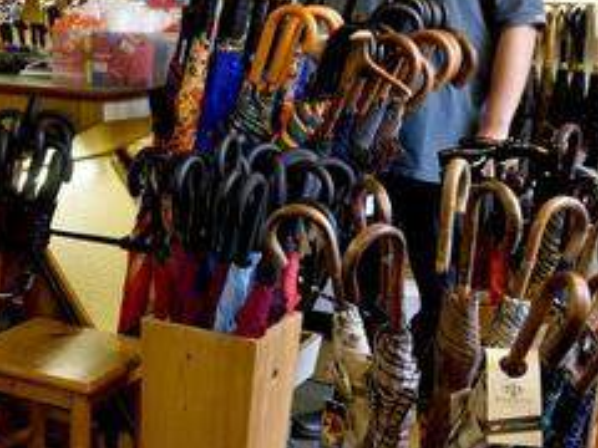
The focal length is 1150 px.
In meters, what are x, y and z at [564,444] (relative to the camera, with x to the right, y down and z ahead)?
(0.37, 0.31, 1.73)

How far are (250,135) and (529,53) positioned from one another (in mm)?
832

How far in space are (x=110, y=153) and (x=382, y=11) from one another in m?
1.23

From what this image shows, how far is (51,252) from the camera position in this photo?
3040 millimetres

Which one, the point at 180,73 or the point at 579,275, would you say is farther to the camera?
the point at 180,73

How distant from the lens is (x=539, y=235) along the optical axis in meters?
1.76

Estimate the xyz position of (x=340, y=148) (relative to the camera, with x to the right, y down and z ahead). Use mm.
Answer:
(86, -167, 2551)

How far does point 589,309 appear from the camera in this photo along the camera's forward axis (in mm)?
1627

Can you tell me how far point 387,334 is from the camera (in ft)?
5.81

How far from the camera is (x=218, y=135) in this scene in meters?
2.56

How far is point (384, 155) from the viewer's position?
2.53 m

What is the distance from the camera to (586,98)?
4.34 meters

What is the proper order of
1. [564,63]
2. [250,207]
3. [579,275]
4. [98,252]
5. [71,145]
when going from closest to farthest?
[579,275]
[250,207]
[71,145]
[98,252]
[564,63]

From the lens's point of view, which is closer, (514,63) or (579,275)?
(579,275)

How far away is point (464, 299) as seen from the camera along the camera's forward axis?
1774 mm

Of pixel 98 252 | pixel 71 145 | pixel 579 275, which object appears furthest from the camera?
pixel 98 252

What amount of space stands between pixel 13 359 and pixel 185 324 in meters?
0.50

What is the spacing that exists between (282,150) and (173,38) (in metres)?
0.91

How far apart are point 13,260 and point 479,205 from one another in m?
1.32

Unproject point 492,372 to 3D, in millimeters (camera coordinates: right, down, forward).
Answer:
(248, 193, 1581)

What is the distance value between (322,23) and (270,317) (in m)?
0.63

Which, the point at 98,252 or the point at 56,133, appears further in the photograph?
the point at 98,252

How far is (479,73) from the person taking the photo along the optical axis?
3.01m
